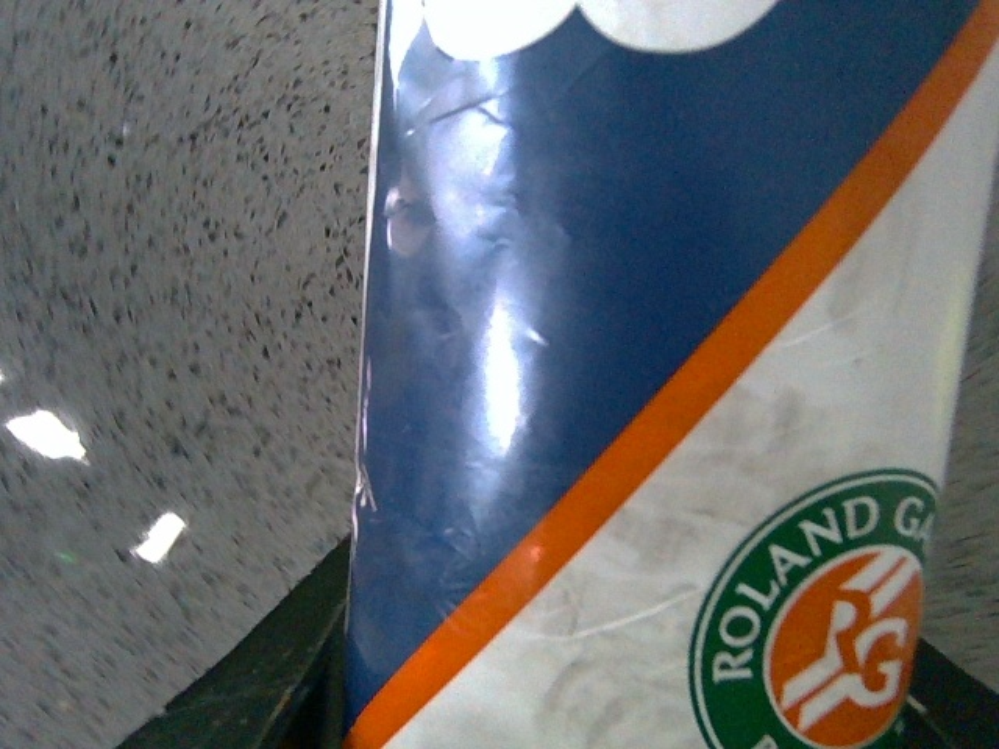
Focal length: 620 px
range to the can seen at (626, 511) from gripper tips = 1.7 in.
